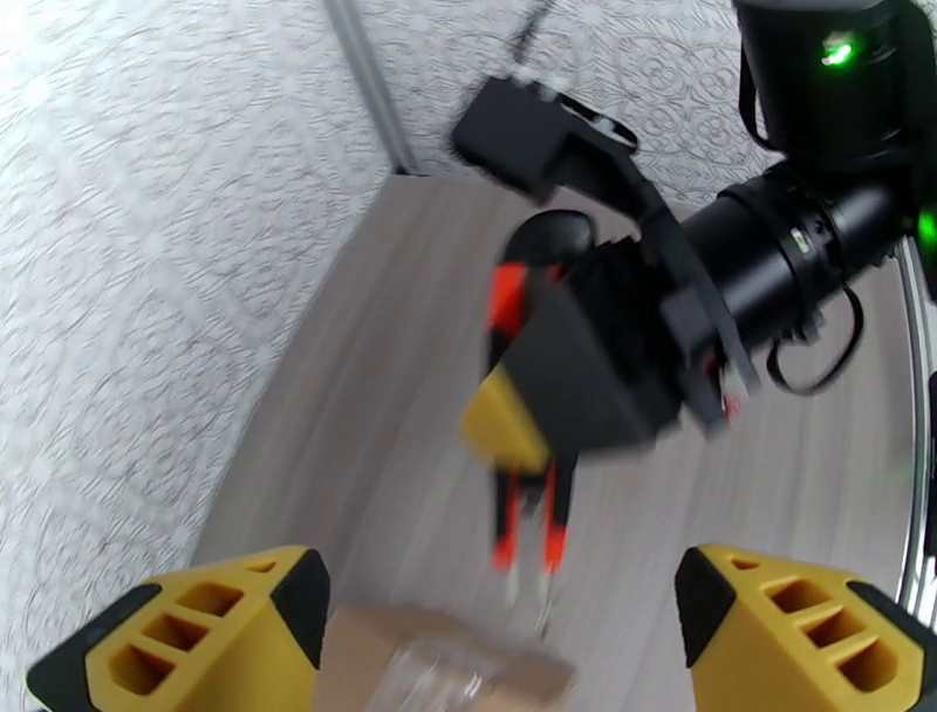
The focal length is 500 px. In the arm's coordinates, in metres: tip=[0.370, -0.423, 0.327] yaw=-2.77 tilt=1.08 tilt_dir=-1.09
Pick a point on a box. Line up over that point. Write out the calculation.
Box: pixel (451, 662)
Spot straight below the gripper: (571, 615)
Offset right in the picture ≈ -0.055 m
Offset up in the picture ≈ -0.029 m
Picture right, in the arm's axes = (cos(yaw), sin(yaw)) = (cos(-2.77), sin(-2.77)) = (-0.932, -0.363)
Picture up, in the arm's axes = (-sin(yaw), cos(yaw)) = (0.363, -0.932)
Move = offset right × picture right + offset up × picture up = -0.055 × (-0.932, -0.363) + (-0.029) × (0.363, -0.932) = (0.041, 0.047) m
Goal = tip + move = (0.370, -0.423) + (0.041, 0.047) = (0.411, -0.376) m
Length of the move = √(0.041² + 0.047²) = 0.062 m
Lined up already (within 0.02 m)? 0.062 ≥ 0.02, so no
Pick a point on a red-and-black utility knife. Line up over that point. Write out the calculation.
Red-and-black utility knife: pixel (508, 295)
Spot straight below the gripper: (571, 615)
Offset right in the picture ≈ -0.004 m
Offset up in the picture ≈ 0.107 m
Picture right, in the arm's axes = (cos(yaw), sin(yaw)) = (cos(-2.77), sin(-2.77)) = (-0.932, -0.363)
Picture up, in the arm's axes = (-sin(yaw), cos(yaw)) = (0.363, -0.932)
Move = offset right × picture right + offset up × picture up = -0.004 × (-0.932, -0.363) + 0.107 × (0.363, -0.932) = (0.043, -0.098) m
Goal = tip + move = (0.370, -0.423) + (0.043, -0.098) = (0.413, -0.521) m
Length of the move = √(0.043² + (-0.098)²) = 0.107 m
Lined up already (within 0.02 m)? 0.107 ≥ 0.02, so no
